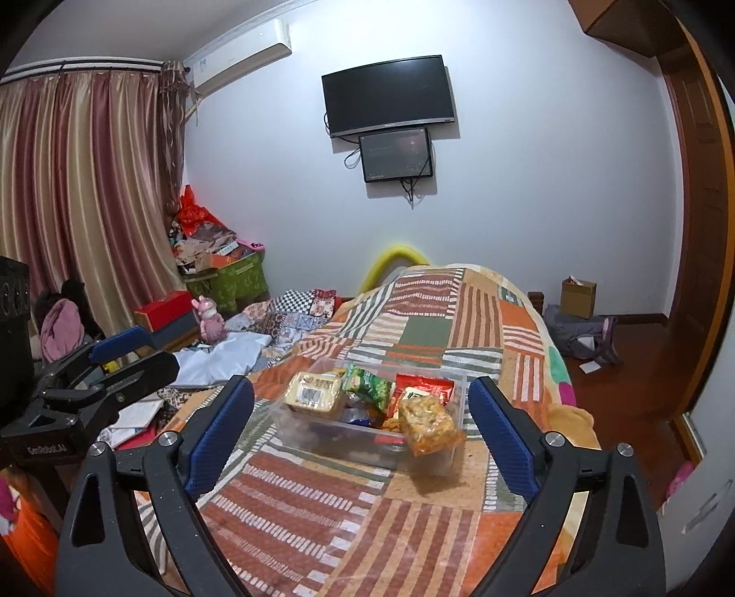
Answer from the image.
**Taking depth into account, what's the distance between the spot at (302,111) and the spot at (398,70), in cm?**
About 68.0 centimeters.

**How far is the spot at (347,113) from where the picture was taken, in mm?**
About 1397 millimeters.

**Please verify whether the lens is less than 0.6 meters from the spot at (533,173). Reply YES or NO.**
NO.

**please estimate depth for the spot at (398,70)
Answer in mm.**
About 1199 millimeters.

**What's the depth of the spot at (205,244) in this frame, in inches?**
About 74.1 inches.

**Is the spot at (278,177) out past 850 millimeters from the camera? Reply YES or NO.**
YES.

